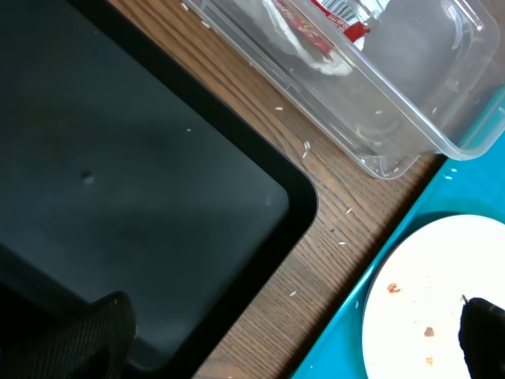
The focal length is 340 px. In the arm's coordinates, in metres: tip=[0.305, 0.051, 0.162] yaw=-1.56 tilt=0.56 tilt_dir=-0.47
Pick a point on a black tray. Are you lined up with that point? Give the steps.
Black tray: at (133, 196)
Where the gripper would land: (235, 241)
Error right in the image ≈ -0.071 m
Error up in the image ≈ 0.033 m
Image right, in the arm's axes = (cos(yaw), sin(yaw)) = (cos(-1.56), sin(-1.56)) = (0.011, -1.000)
Image up, in the arm's axes = (-sin(yaw), cos(yaw)) = (1.000, 0.011)
Move = error right · image right + error up · image up = -0.071 · (0.011, -1.000) + 0.033 · (1.000, 0.011) = (0.032, 0.071) m
Goal = tip + move = (0.305, 0.051) + (0.032, 0.071) = (0.337, 0.122) m
Length of the move = √(0.032² + 0.071²) = 0.078 m
Lined up (within 0.02 m)? 0.078 ≥ 0.02, so no
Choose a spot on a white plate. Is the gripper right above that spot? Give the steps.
White plate: at (464, 257)
Where the gripper would land: (235, 241)
Error right in the image ≈ 0.202 m
Error up in the image ≈ -0.018 m
Image right, in the arm's axes = (cos(yaw), sin(yaw)) = (cos(-1.56), sin(-1.56)) = (0.011, -1.000)
Image up, in the arm's axes = (-sin(yaw), cos(yaw)) = (1.000, 0.011)
Move = error right · image right + error up · image up = 0.202 · (0.011, -1.000) + (-0.018) · (1.000, 0.011) = (-0.016, -0.202) m
Goal = tip + move = (0.305, 0.051) + (-0.016, -0.202) = (0.289, -0.151) m
Length of the move = √((-0.016)² + (-0.202)²) = 0.203 m
Lined up (within 0.02 m)? 0.203 ≥ 0.02, so no
